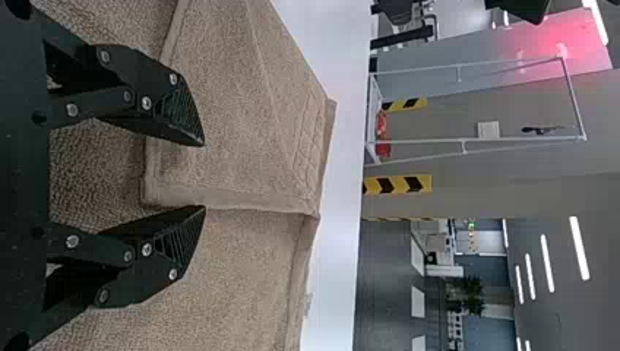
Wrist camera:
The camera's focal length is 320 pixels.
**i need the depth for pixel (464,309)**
43.1 ft

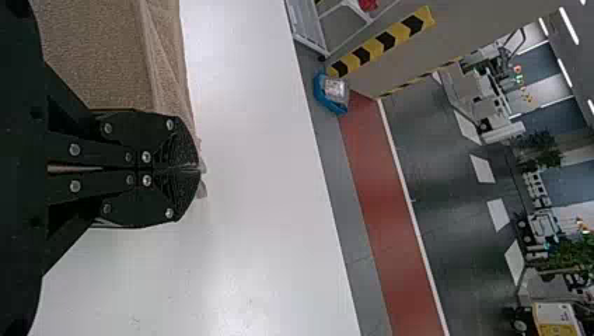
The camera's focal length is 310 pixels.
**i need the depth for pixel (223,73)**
1.1 ft

